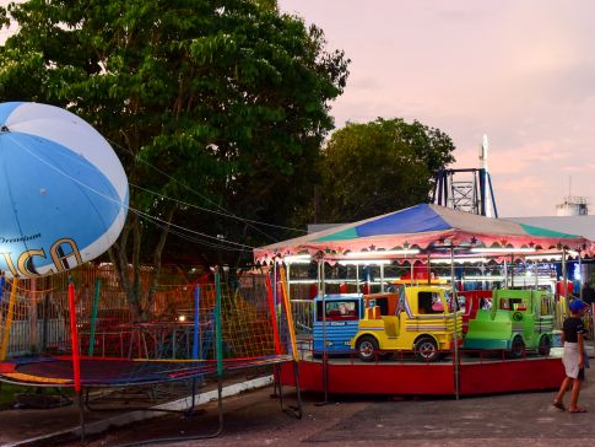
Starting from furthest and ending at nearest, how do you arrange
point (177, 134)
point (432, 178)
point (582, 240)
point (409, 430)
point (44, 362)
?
point (432, 178), point (177, 134), point (582, 240), point (44, 362), point (409, 430)

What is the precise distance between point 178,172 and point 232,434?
11954mm

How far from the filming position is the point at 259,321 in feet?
49.6

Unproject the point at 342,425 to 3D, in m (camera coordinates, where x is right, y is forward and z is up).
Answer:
(0.67, 12.26, -2.97)

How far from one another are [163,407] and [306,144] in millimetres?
17778

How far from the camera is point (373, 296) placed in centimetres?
1789

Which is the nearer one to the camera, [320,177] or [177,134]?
[177,134]

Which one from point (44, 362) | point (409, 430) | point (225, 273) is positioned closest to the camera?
point (409, 430)

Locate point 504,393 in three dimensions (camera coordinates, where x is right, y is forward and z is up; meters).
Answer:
(3.82, 15.18, -3.14)

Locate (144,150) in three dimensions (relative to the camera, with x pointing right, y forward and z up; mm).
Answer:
(-3933, 22203, 1877)

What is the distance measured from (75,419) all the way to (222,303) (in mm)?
3386

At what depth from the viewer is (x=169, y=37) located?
2407 cm

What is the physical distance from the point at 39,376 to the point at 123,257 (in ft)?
40.1

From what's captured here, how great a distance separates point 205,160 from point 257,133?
11.2 ft

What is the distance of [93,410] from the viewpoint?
14.2 m

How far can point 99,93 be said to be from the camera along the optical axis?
22.0 m

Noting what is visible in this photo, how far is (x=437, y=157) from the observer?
69.0m

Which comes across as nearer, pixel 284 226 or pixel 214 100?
pixel 214 100

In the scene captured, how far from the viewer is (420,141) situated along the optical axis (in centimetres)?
6791

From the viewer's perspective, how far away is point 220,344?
11.5 meters

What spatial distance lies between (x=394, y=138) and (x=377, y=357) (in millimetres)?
48345

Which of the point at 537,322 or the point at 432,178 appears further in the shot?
the point at 432,178

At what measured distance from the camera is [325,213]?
59956 millimetres
